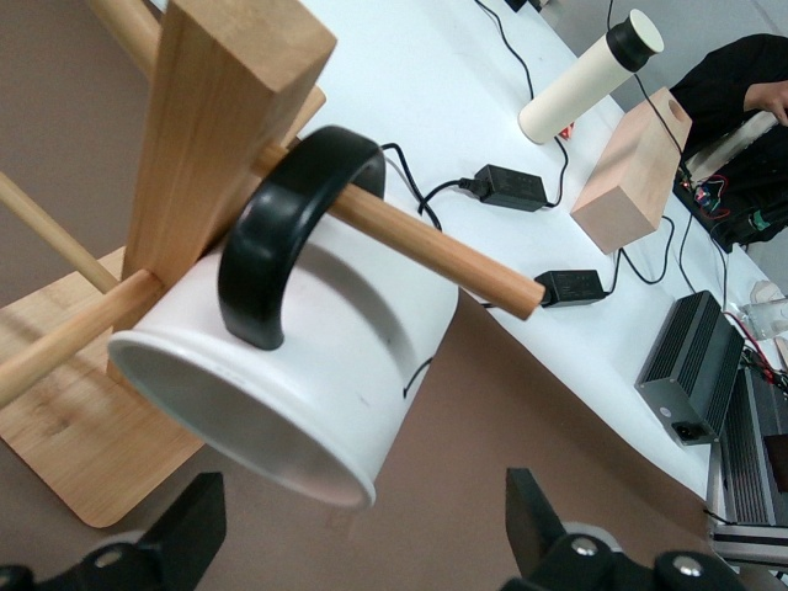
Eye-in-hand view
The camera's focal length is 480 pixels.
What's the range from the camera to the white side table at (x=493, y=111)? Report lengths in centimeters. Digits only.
75.2
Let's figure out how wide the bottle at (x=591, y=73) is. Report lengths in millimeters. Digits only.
65
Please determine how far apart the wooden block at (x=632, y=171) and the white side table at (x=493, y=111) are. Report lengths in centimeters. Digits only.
23.7
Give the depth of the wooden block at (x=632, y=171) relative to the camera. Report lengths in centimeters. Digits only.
73.9
